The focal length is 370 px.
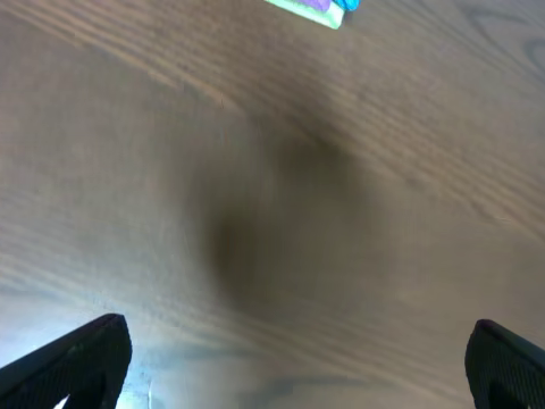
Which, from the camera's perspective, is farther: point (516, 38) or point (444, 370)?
point (516, 38)

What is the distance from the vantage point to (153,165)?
0.29 m

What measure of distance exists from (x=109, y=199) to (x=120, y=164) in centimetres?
2.8

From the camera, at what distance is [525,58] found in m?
0.44

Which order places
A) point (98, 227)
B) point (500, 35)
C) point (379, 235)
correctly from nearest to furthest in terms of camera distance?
point (98, 227) < point (379, 235) < point (500, 35)

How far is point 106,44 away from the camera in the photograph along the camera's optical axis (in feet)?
0.99

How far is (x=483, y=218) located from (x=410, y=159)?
101mm

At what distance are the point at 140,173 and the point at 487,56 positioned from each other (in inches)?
16.07

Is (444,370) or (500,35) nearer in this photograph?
(444,370)

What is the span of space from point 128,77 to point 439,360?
362mm

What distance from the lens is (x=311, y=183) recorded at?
326 mm

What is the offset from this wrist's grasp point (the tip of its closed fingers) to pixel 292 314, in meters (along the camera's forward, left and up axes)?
(0.203, -0.011, -0.055)

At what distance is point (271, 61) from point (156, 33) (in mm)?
101

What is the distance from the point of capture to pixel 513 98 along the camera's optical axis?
16.37 inches

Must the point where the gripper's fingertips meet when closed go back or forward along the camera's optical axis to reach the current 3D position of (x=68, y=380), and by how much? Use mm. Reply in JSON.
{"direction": "back", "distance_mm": 20}

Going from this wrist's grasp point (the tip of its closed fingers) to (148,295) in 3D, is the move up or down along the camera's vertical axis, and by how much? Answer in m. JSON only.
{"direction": "down", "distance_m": 0.033}

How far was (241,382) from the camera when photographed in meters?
0.28

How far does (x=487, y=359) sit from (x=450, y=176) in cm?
32.1

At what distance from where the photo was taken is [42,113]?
0.28 meters

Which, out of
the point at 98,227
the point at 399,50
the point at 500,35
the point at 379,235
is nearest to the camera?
the point at 98,227

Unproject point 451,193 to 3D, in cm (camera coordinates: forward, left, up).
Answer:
(36.4, -18.2, 1.1)

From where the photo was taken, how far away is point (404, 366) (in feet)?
1.03

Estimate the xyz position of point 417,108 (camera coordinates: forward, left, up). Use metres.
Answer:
(0.374, -0.151, 0.100)

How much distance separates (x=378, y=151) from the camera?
0.35m

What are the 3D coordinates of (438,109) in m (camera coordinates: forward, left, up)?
(0.381, -0.177, 0.101)

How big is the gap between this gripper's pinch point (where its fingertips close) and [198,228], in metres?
0.21

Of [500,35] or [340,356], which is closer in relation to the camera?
[340,356]
